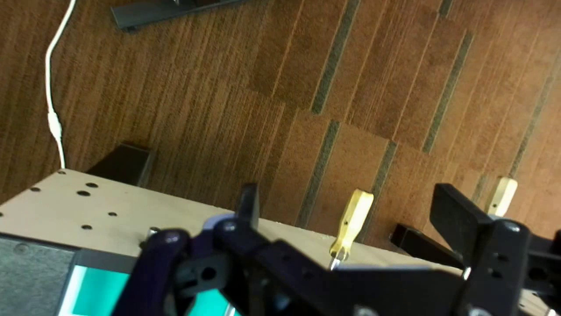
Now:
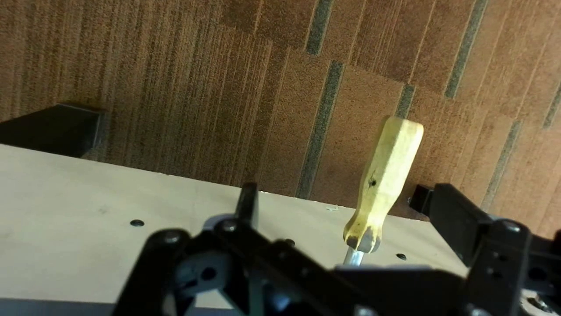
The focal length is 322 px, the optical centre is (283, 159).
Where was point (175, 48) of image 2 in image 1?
[210, 105]
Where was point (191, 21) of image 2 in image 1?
[224, 85]
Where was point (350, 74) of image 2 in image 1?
[345, 131]
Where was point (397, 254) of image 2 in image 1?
hidden
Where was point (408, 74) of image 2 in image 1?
[392, 132]
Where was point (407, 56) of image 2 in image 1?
[392, 118]
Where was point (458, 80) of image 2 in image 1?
[433, 139]
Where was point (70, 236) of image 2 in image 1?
hidden
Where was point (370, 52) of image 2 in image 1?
[361, 114]
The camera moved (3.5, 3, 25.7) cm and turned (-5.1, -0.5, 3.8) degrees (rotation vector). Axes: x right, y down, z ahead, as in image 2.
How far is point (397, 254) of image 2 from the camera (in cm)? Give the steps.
In image 1: hidden, so can't triangulate
Depth by eye ~ 44.4 cm
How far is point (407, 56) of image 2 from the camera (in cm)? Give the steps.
In image 1: (392, 118)
Lens distortion: small
Without the rotation = (392, 118) rotated by (5.1, 0.5, -3.8) degrees = (393, 81)
Parallax in y = 81 - 56 = 25 px
Pixels from centre = 81 - 159 = -78 px
Depth = (focal length * move down - pixels from centre * move ahead) / parallax = (322 * 3 - (-78) * 25.7) / 25 = (966 - (-2004.6)) / 25 = 2970.6 / 25 = 118.8 cm
